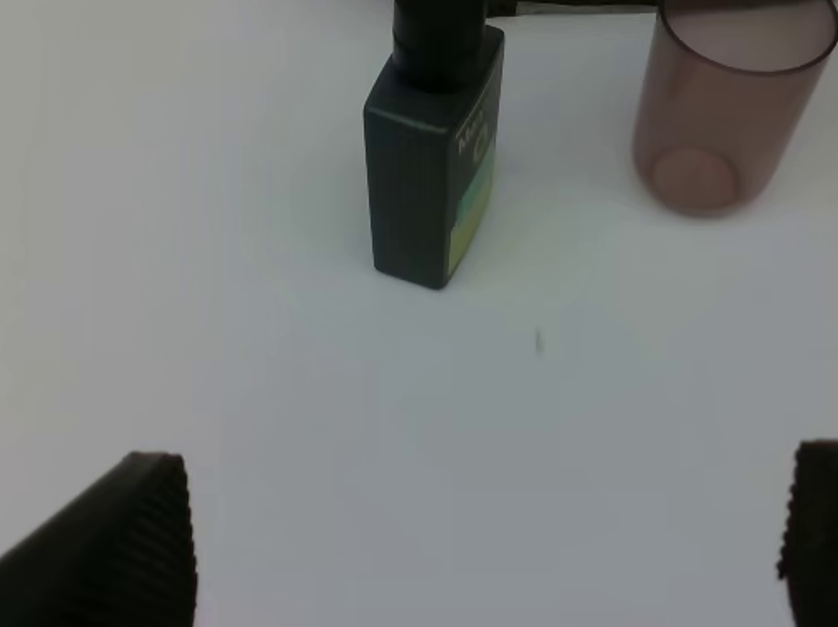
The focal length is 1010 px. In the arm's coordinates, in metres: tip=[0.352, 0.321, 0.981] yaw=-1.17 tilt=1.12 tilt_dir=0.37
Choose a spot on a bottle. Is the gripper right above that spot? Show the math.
Bottle: pixel (433, 160)
Where the gripper would land: below the image
Offset right in the image ≈ -0.003 m
Offset up in the image ≈ 0.189 m
Image right, in the arm's axes = (cos(yaw), sin(yaw)) = (cos(-1.17), sin(-1.17)) = (0.390, -0.921)
Image up, in the arm's axes = (-sin(yaw), cos(yaw)) = (0.921, 0.390)
Move = offset right · image right + offset up · image up = -0.003 · (0.390, -0.921) + 0.189 · (0.921, 0.390) = (0.173, 0.076) m
New position = tip + move = (0.352, 0.321) + (0.173, 0.076) = (0.525, 0.397) m
Length of the move = √(0.173² + 0.076²) = 0.189 m
Lined up (within 0.02 m)? 0.189 ≥ 0.02, so no
